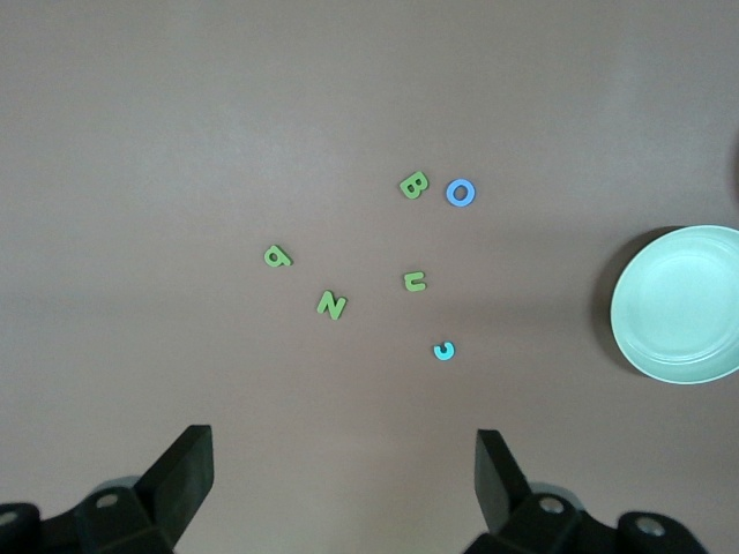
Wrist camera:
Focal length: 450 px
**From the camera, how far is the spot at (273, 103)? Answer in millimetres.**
541 millimeters

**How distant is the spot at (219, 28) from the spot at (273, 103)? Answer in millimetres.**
105 millimeters

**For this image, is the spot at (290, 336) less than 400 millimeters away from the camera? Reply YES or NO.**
NO

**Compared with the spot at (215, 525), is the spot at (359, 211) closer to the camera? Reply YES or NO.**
YES

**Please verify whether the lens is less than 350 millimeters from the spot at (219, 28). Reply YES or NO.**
NO

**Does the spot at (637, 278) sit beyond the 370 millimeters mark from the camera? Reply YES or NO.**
YES

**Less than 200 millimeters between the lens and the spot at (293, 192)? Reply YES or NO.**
NO

